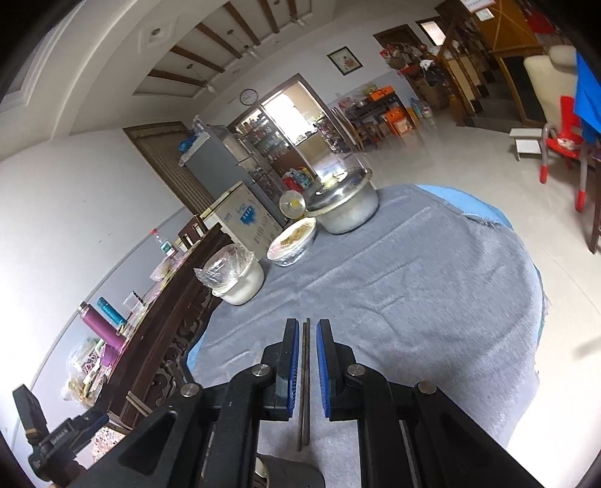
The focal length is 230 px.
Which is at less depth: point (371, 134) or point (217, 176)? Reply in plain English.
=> The nearer one is point (217, 176).
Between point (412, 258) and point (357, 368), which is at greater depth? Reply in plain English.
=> Point (412, 258) lies farther out.
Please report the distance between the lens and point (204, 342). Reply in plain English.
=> Roughly 66.2 centimetres from the viewpoint.
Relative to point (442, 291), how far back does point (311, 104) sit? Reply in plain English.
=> By about 362.2 centimetres.
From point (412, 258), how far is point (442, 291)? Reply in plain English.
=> Straight line: 10.3 centimetres.
